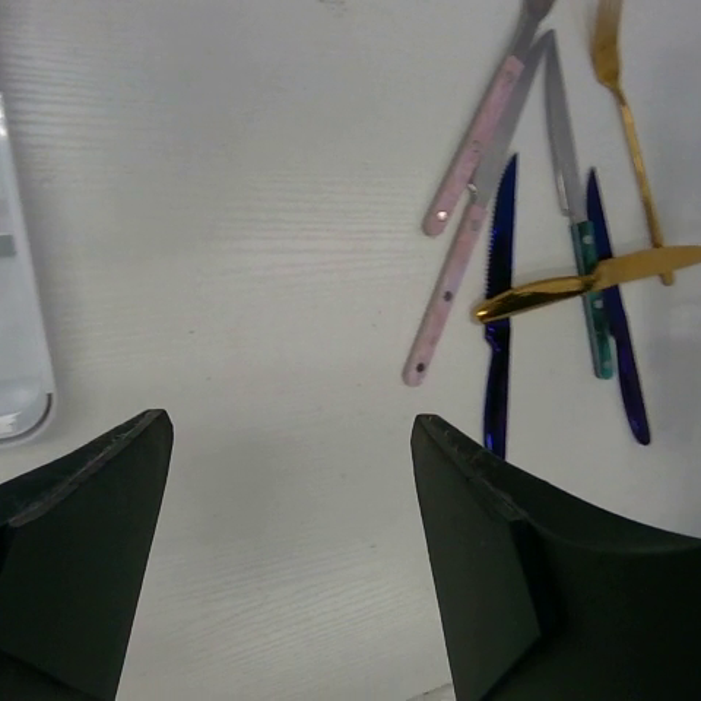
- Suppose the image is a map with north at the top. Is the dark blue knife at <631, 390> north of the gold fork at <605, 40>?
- No.
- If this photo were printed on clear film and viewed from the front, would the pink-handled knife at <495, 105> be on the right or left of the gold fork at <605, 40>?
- Left.
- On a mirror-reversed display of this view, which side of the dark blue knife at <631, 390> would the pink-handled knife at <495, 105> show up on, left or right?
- Right.
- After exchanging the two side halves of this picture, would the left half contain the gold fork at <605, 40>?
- Yes.
